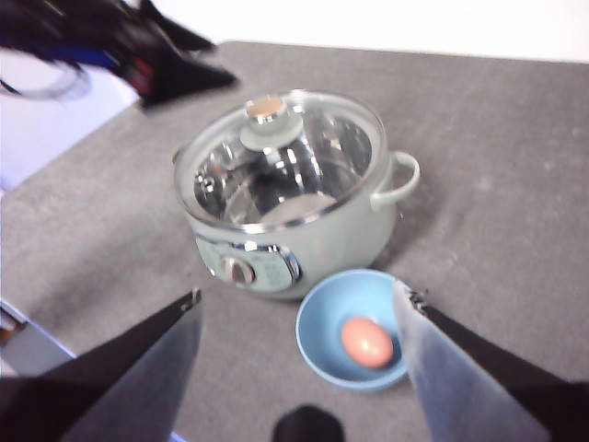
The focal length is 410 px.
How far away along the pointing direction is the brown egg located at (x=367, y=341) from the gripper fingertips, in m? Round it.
0.21 m
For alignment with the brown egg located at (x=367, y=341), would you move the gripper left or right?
Right
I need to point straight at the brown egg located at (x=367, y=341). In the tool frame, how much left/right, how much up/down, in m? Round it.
Right 0.06 m / down 0.18 m
